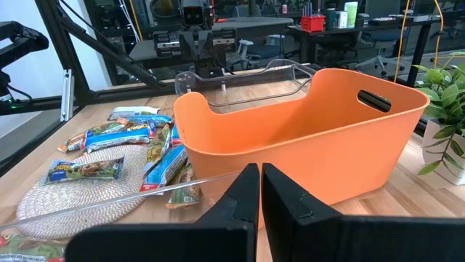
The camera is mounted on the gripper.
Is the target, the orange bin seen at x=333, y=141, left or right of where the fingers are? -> right
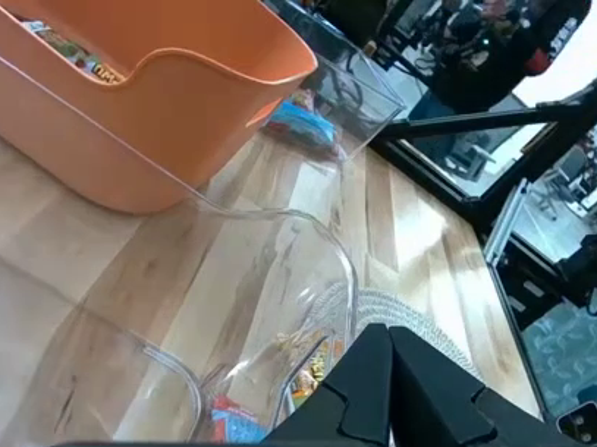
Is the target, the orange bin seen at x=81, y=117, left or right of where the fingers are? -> left
